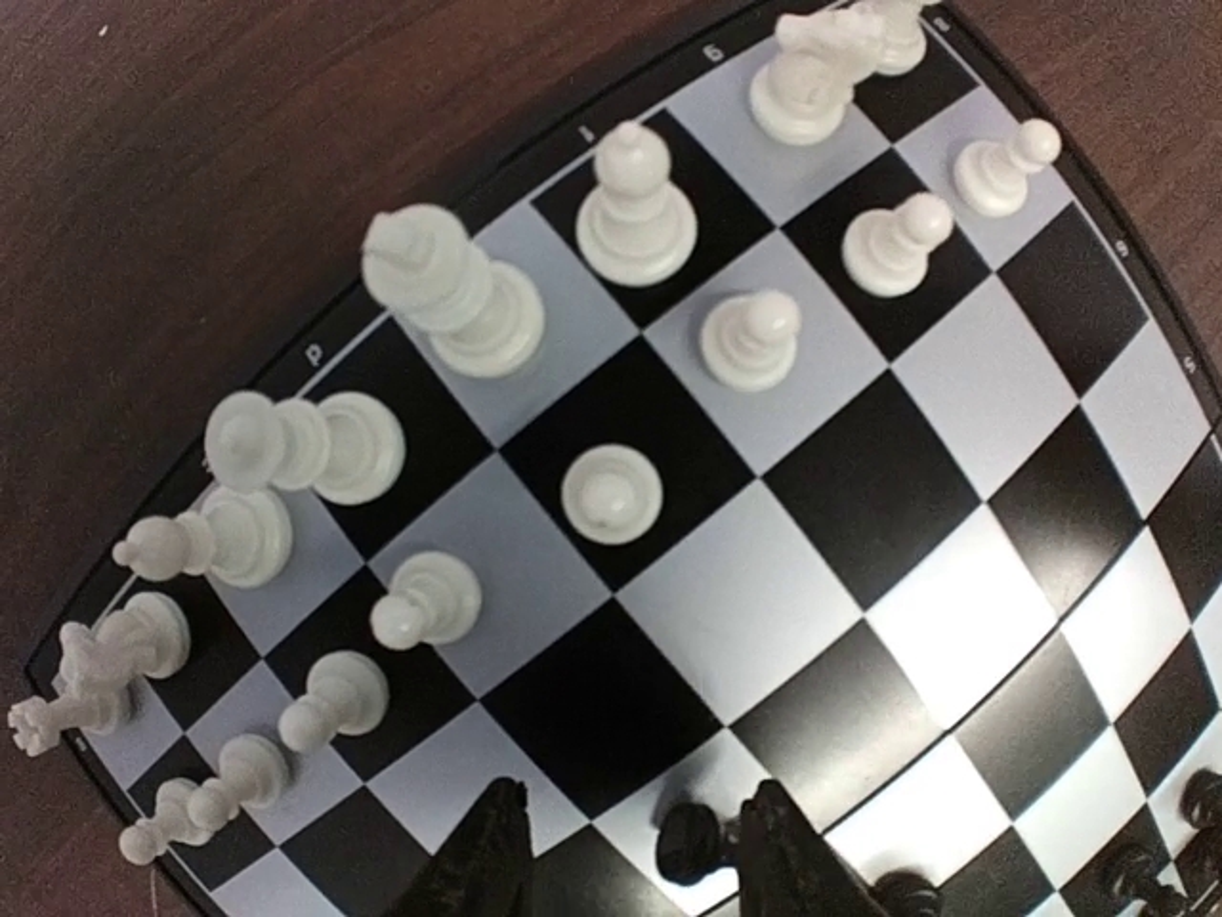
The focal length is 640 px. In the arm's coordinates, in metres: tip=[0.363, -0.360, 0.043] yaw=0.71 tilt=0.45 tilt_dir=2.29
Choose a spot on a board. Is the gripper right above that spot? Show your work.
Board: pixel (913, 597)
Where the gripper would land: (636, 772)
Error right in the picture ≈ 0.051 m
Error up in the picture ≈ 0.031 m
Picture right, in the arm's axes = (cos(yaw), sin(yaw)) = (cos(0.71), sin(0.71)) = (0.758, 0.652)
Picture up, in the arm's axes = (-sin(yaw), cos(yaw)) = (-0.652, 0.758)
Move = error right × picture right + error up × picture up = 0.051 × (0.758, 0.652) + 0.031 × (-0.652, 0.758) = (0.018, 0.057) m
Target = tip + move = (0.363, -0.360) + (0.018, 0.057) = (0.381, -0.303) m
Distance to move = √(0.018² + 0.057²) = 0.060 m
Lined up (within 0.02 m)? 0.060 ≥ 0.02, so no
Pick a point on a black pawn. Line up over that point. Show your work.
Black pawn: pixel (905, 893)
Where the gripper would land: (636, 772)
Error right in the picture ≈ 0.056 m
Error up in the picture ≈ -0.031 m
Picture right, in the arm's axes = (cos(yaw), sin(yaw)) = (cos(0.71), sin(0.71)) = (0.758, 0.652)
Picture up, in the arm's axes = (-sin(yaw), cos(yaw)) = (-0.652, 0.758)
Move = error right × picture right + error up × picture up = 0.056 × (0.758, 0.652) + (-0.031) × (-0.652, 0.758) = (0.063, 0.013) m
Target = tip + move = (0.363, -0.360) + (0.063, 0.013) = (0.426, -0.347) m
Distance to move = √(0.063² + 0.013²) = 0.064 m
Lined up to begin with (within 0.02 m)? 0.064 ≥ 0.02, so no
